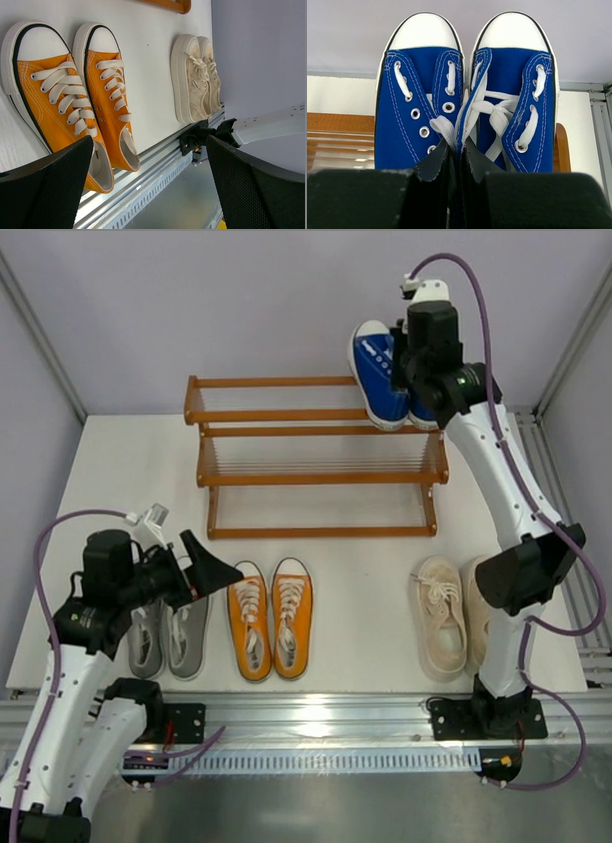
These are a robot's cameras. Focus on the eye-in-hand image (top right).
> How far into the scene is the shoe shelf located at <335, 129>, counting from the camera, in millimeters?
200 mm.
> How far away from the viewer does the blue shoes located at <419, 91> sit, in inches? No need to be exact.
Estimated at 6 in.
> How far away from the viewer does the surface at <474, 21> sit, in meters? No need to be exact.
Its depth is about 0.36 m.
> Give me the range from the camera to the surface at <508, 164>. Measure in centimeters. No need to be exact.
Its depth is about 13 cm.
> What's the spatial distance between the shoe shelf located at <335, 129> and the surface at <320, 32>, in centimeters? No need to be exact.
It comes to 33 cm.
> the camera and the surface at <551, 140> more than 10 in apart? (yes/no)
No
